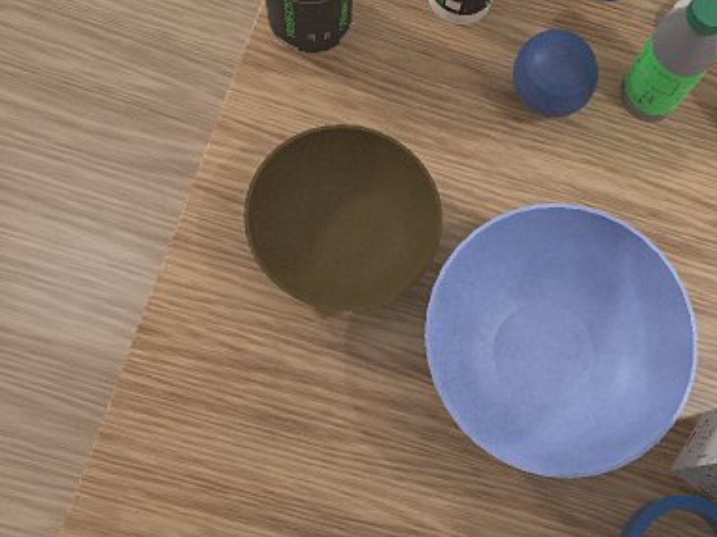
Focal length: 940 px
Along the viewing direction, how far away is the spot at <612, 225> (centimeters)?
66.9 centimeters
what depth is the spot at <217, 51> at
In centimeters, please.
176.0 centimeters
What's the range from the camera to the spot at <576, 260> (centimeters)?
70.6 centimeters
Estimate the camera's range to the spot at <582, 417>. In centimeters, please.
68.9 centimeters
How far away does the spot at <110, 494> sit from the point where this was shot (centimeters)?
67.8 centimeters
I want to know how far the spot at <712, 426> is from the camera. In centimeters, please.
65.8 centimeters
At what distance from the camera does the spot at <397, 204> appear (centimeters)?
73.0 centimeters
